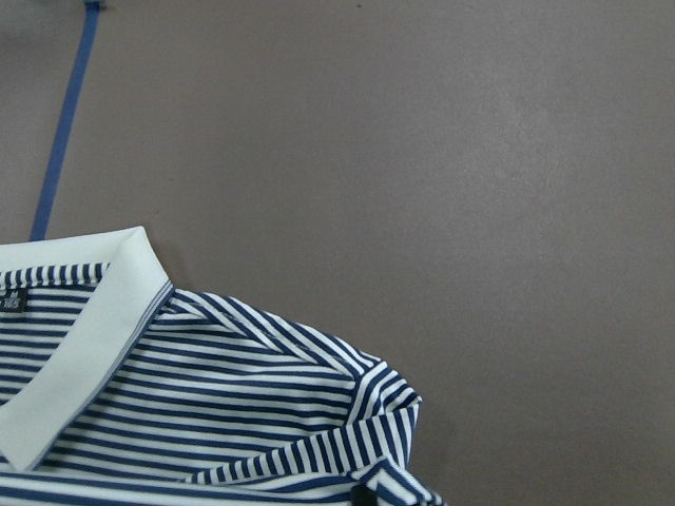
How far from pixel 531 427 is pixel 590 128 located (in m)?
0.16

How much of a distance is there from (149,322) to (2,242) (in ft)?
0.39

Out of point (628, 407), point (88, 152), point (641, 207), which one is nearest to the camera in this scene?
point (628, 407)

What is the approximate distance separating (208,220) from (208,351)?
2.93 inches

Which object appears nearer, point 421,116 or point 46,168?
point 421,116

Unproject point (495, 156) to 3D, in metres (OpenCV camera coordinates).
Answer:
(0.084, -0.051, 0.262)

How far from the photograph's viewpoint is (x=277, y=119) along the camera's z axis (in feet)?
0.95

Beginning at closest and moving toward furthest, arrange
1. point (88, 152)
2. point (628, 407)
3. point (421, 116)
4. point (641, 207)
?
1. point (628, 407)
2. point (641, 207)
3. point (421, 116)
4. point (88, 152)

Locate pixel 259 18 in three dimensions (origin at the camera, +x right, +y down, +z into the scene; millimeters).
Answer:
(-51, -151, 316)

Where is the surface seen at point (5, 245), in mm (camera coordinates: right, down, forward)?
(-196, -4, 286)

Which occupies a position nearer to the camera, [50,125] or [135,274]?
[135,274]

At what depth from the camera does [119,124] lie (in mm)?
304

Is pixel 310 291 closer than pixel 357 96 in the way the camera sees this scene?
Yes

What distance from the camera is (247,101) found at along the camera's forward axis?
0.30 meters

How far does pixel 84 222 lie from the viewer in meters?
0.29

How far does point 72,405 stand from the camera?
246 mm

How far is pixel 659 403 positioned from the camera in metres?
0.21

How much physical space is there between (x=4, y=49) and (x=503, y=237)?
0.36m

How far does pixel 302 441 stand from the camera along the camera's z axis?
22.0 cm

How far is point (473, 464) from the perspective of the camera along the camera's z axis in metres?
0.22

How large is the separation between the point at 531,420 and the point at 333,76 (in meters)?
0.21

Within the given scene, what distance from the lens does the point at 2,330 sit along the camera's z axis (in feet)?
0.87

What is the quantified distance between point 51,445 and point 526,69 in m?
0.32
